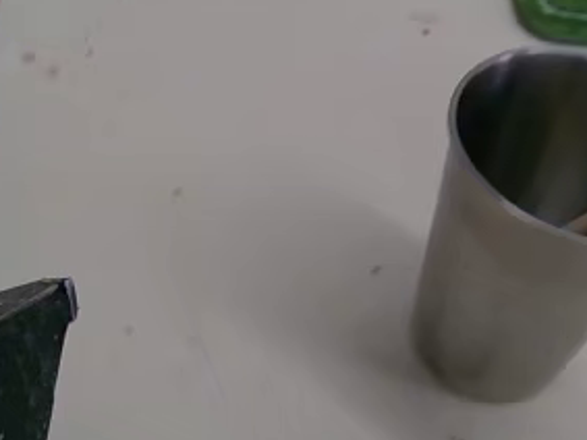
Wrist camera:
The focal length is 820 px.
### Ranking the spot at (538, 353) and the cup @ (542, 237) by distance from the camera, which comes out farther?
The spot at (538, 353).

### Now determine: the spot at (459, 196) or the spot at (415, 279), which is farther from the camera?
The spot at (415, 279).

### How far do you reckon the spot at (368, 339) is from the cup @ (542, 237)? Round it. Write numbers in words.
Nine centimetres.

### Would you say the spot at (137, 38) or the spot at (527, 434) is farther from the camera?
The spot at (137, 38).

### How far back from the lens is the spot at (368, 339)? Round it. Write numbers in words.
Twenty-six centimetres.

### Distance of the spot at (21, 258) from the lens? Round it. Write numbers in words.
Twenty-seven centimetres.

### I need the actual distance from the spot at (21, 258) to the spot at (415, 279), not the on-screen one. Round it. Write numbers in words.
Thirteen centimetres.

